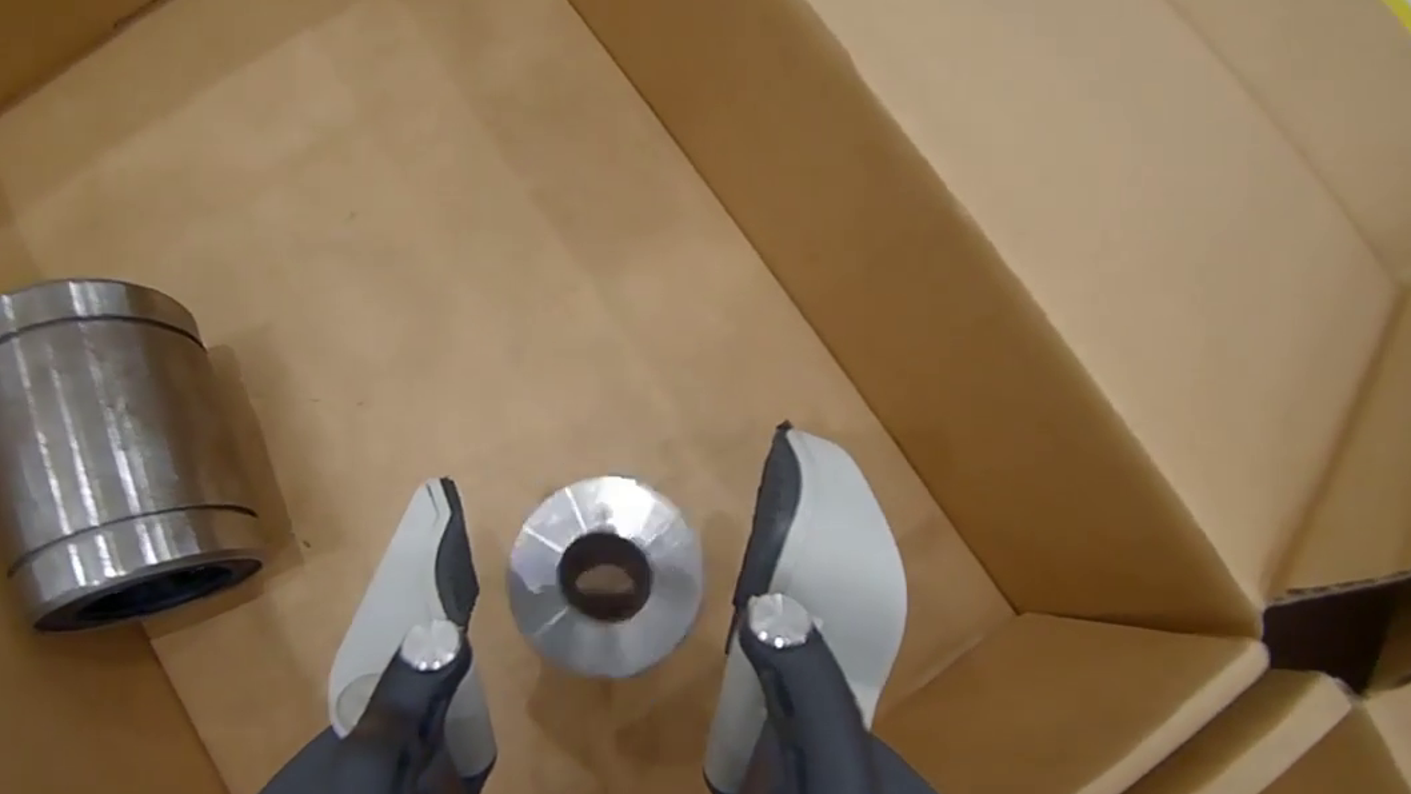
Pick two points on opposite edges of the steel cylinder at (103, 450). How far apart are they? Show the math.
Actual span ≈ 8.2 cm
Opposite edges: (51, 282), (154, 612)
Span in pixels = sqrt((154 - 51)^2 + (612 - 282)^2) = 346 px
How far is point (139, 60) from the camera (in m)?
0.197
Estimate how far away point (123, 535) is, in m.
0.128
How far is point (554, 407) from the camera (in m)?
0.179
